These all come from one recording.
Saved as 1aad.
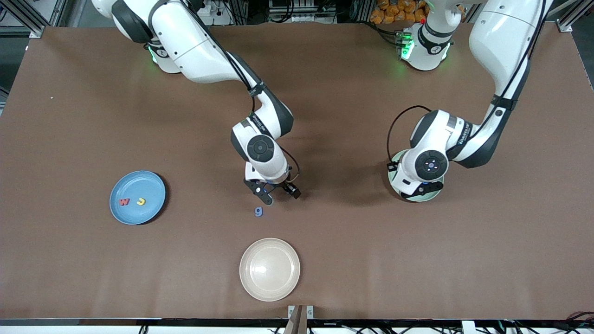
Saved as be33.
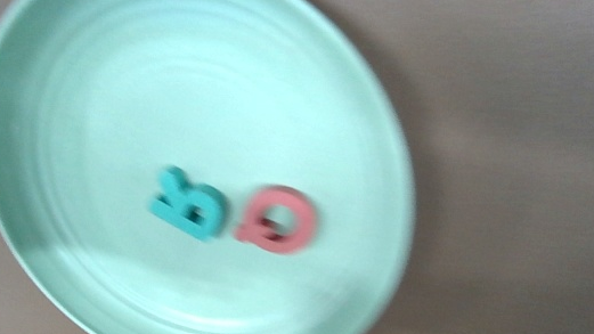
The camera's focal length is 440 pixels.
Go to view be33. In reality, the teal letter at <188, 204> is 3 cm wide.
